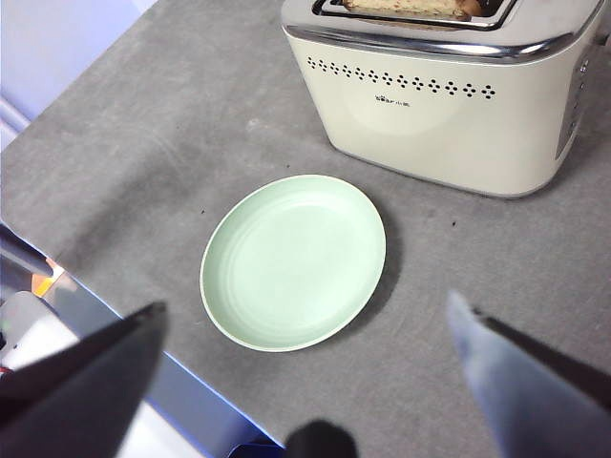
- Should a person facing the camera turn left to look at the toaster?
= yes
- As a diptych made by cutting this image in two, which panel shows the toaster, right or left?
= right
